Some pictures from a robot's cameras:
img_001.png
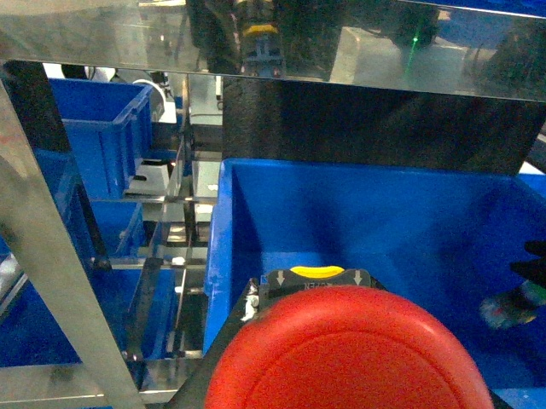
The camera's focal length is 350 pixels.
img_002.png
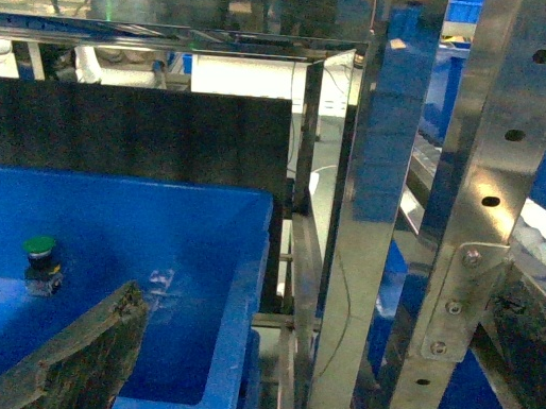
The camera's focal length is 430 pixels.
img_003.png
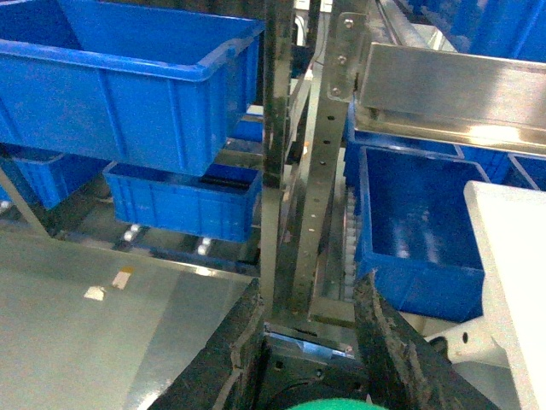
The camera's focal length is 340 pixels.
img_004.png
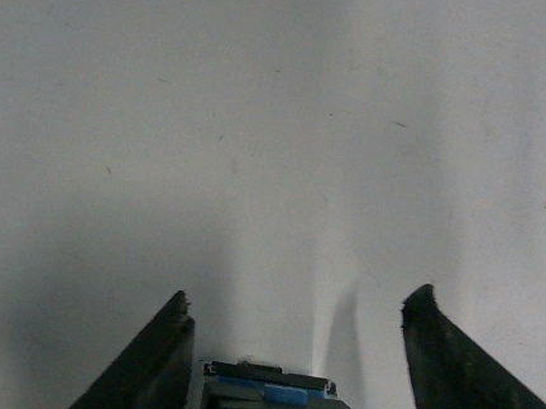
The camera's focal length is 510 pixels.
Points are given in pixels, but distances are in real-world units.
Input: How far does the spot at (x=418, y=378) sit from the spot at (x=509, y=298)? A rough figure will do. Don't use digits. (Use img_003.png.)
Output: Thirty-eight centimetres
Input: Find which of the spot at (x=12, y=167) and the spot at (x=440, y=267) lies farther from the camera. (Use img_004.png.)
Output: The spot at (x=440, y=267)
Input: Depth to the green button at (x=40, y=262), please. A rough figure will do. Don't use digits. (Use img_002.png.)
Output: Fifty-five centimetres
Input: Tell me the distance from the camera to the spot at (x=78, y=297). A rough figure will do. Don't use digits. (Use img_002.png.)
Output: Fifty-six centimetres
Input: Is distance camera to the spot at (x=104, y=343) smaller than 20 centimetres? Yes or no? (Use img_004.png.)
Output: Yes
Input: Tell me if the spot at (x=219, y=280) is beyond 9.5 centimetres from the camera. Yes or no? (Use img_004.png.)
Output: Yes
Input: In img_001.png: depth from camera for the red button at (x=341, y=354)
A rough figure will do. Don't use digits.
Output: Seven centimetres
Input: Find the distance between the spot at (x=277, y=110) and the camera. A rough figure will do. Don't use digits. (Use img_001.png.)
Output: Forty-six centimetres
